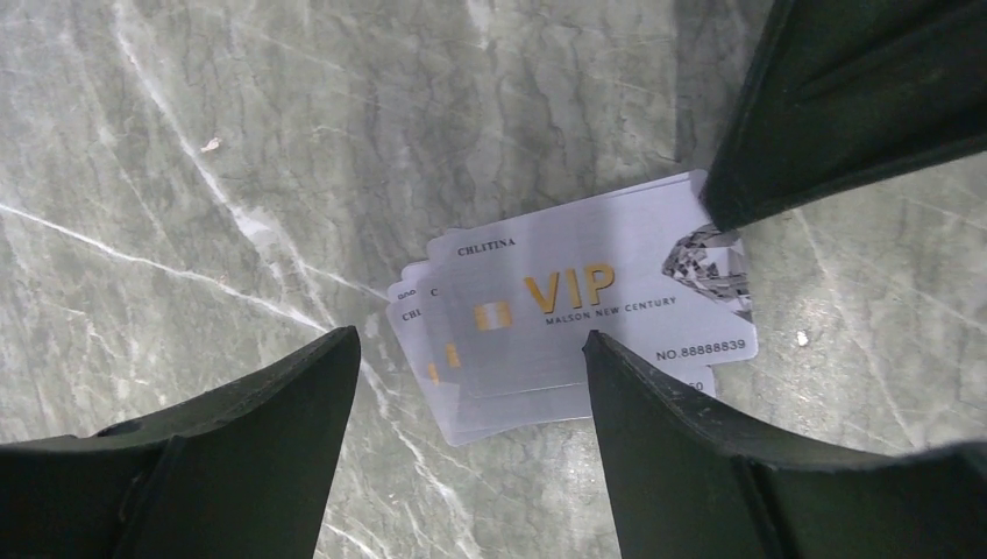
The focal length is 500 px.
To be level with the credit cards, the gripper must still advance 0.8 cm.
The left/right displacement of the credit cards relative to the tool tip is 2.7 cm right.
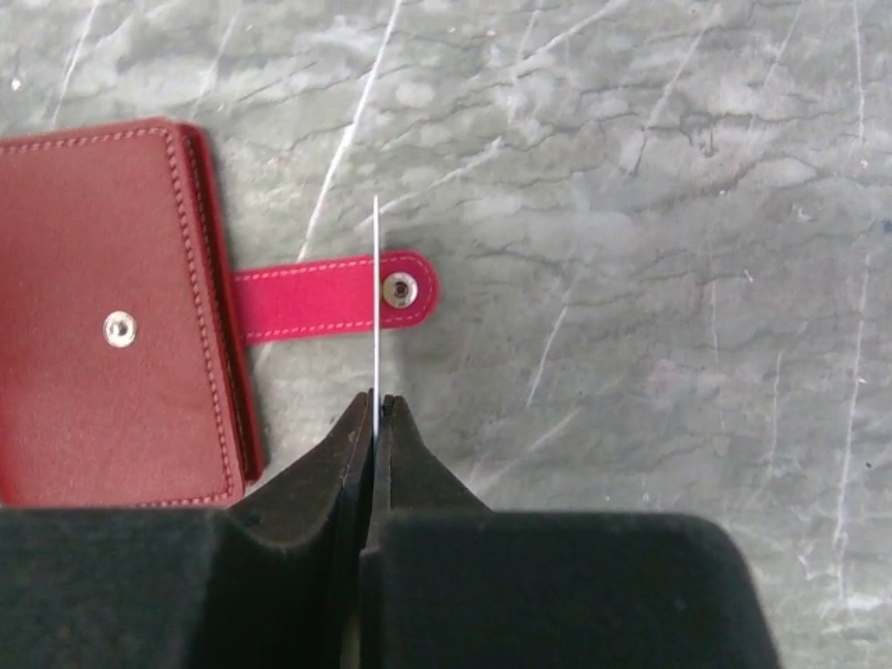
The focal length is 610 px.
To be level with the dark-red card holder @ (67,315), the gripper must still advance 2.5 cm.
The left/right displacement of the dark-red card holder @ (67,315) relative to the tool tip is 8.5 cm left.
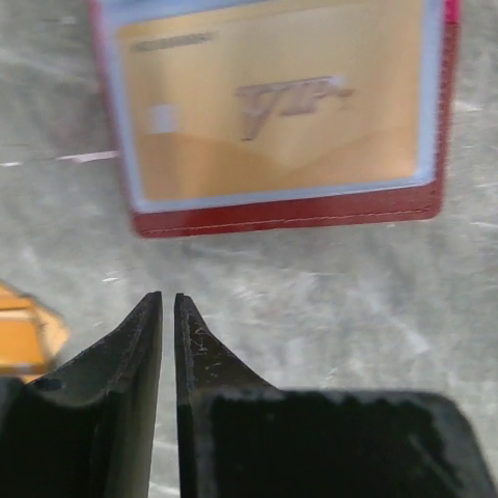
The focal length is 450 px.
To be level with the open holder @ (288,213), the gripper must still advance 2.4 cm.
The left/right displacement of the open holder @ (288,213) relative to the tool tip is 4.0 cm right.
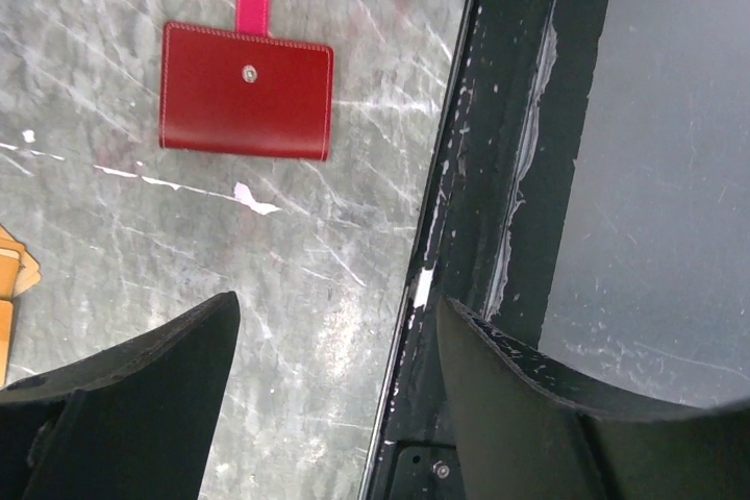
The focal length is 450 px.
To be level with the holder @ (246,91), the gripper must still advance 17.4 cm.
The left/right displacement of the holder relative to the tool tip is 6.4 cm left.
